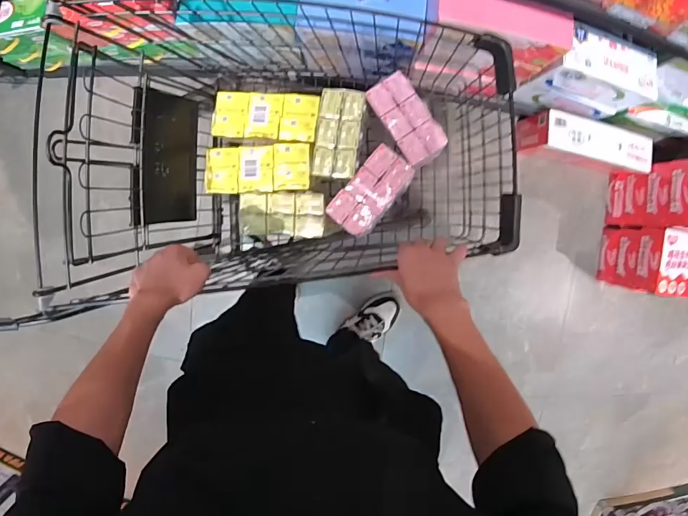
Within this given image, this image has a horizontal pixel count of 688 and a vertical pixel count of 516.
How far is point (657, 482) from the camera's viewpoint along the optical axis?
1345 mm

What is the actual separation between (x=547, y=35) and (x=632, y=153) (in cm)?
53.3

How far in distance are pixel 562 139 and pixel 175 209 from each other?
2.978 ft

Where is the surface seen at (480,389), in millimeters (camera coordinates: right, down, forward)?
(133, 130, 403)

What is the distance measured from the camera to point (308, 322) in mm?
1190

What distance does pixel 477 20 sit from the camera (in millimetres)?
676

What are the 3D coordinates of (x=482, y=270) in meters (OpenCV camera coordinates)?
(0.413, 0.039, 1.272)

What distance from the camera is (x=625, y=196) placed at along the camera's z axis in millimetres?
1126

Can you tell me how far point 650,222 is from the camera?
1.000 meters

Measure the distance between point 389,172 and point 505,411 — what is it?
17.95 inches

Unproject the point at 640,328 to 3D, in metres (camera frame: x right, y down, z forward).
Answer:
(1.055, 0.260, 1.296)

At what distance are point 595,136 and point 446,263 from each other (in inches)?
30.30

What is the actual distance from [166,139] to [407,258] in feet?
1.448

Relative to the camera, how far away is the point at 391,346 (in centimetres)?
123.4

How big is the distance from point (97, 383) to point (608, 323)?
146.0 centimetres

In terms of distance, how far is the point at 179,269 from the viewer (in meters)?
0.498

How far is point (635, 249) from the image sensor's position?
1.064 metres

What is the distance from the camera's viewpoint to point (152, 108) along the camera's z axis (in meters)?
0.639
